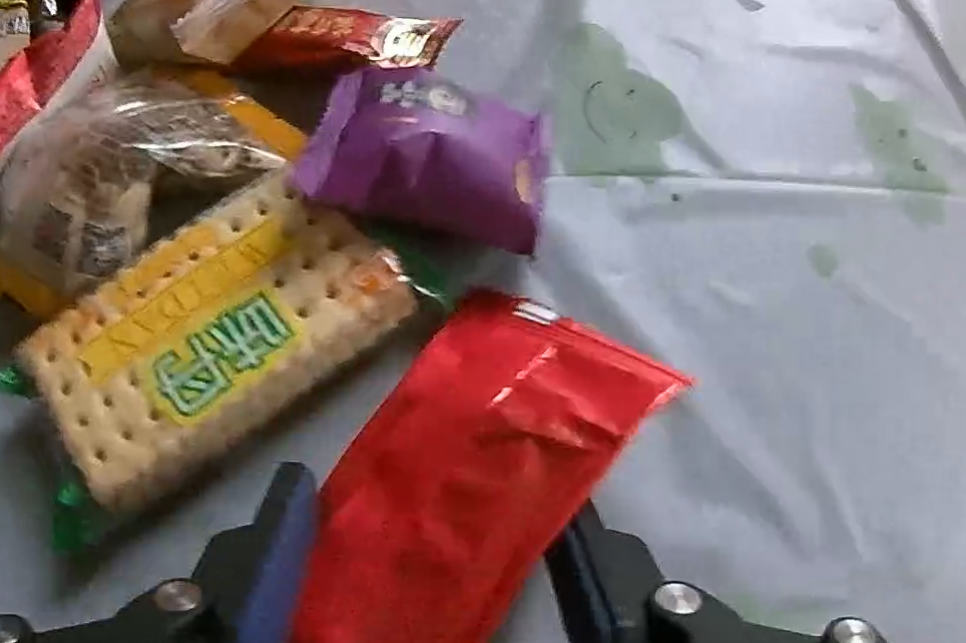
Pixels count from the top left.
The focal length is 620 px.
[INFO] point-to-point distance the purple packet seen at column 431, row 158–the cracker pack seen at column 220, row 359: 6.4cm.
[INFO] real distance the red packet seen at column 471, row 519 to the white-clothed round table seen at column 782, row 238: 12.8cm.
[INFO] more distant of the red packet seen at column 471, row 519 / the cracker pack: The cracker pack.
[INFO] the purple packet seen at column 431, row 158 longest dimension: 5.7cm.
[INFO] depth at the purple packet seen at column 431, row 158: 13.6cm.
